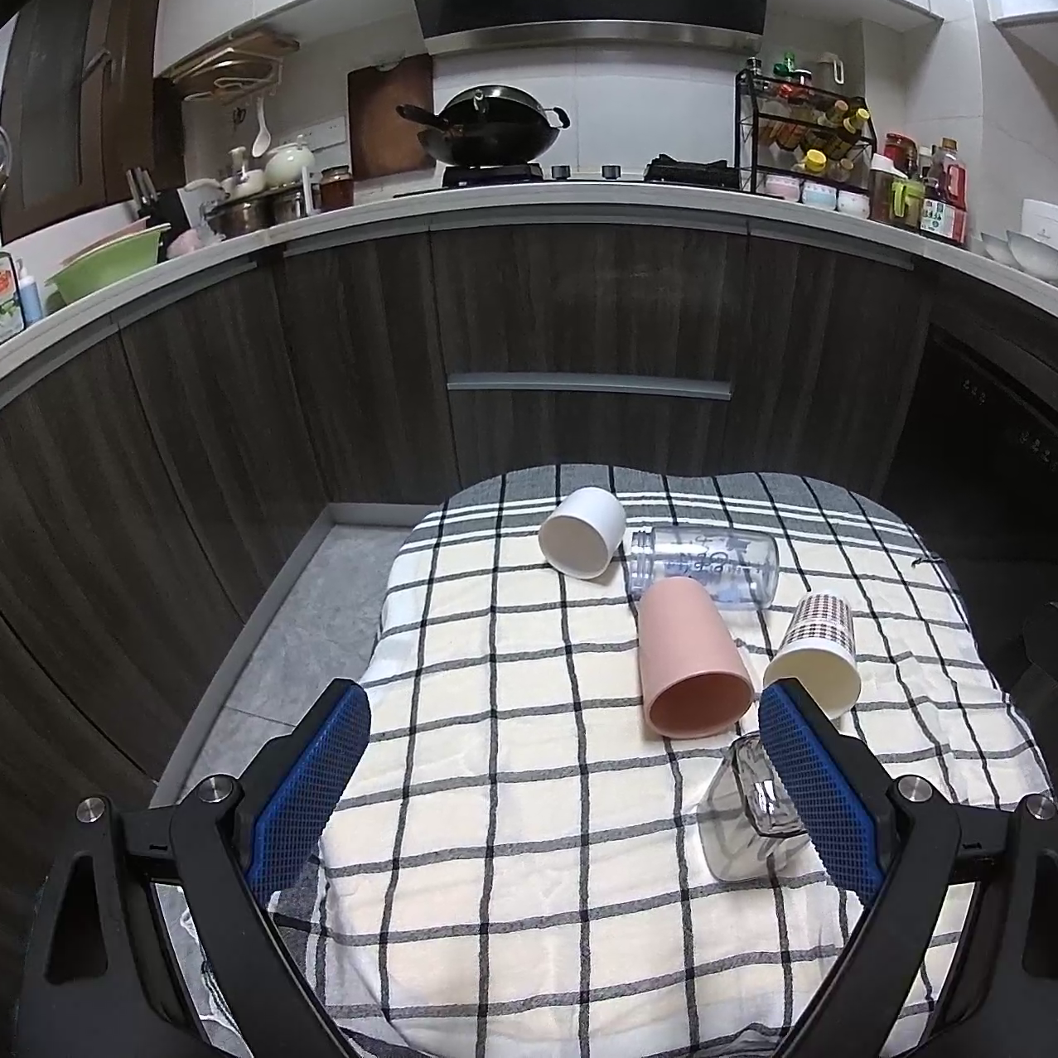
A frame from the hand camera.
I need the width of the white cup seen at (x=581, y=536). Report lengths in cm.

approx. 8.4 cm

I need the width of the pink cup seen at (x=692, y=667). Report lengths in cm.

approx. 6.9 cm

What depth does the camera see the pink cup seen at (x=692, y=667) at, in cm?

approx. 30.5 cm

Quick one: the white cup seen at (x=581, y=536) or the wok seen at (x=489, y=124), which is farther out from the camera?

the wok

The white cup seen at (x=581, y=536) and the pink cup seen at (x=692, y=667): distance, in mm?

approx. 174 mm

